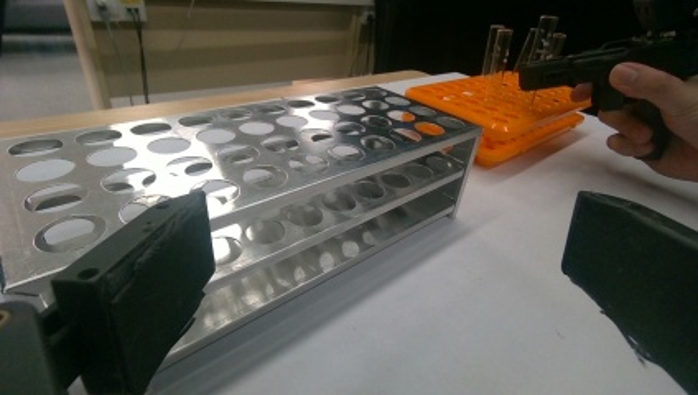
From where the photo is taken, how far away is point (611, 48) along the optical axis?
0.34 meters

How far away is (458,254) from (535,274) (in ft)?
0.16

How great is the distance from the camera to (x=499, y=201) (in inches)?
11.91

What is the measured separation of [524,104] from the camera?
0.39m

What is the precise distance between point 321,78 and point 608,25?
4.107 ft

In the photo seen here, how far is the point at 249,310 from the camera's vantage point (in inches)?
6.60

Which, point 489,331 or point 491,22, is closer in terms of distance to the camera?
point 489,331

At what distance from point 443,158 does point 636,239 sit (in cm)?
16.6

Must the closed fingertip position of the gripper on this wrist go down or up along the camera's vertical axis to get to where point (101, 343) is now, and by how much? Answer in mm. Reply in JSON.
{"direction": "down", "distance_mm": 21}

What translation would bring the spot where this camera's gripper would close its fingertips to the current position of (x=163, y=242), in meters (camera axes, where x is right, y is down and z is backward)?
(-0.045, 0.007, 0.043)

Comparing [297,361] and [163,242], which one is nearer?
[163,242]

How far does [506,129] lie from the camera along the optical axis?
31.9 centimetres

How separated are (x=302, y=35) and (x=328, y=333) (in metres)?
1.74

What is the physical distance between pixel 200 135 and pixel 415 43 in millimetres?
1483

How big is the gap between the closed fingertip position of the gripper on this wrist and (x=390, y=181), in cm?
9.5

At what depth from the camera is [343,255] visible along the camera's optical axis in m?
0.20

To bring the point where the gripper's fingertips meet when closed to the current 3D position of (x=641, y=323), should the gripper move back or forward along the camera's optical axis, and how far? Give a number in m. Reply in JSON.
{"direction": "back", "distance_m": 0.039}

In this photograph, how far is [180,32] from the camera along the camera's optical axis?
1377 millimetres

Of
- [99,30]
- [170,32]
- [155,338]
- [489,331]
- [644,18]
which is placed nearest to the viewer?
[155,338]

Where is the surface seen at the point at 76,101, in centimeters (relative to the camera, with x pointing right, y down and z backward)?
(-163.9, -58.1, -213.3)

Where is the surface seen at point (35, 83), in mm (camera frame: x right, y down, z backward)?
(-2061, -754, -2333)

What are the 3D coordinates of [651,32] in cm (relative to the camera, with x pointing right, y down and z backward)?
(26.7, -14.7, -31.4)

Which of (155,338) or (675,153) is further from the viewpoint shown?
(675,153)

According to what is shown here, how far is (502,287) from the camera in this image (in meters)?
0.22

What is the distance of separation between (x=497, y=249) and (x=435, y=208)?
5.1cm

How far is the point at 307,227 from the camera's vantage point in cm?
17.0

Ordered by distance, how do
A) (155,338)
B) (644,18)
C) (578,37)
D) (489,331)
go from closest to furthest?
(155,338) → (489,331) → (644,18) → (578,37)
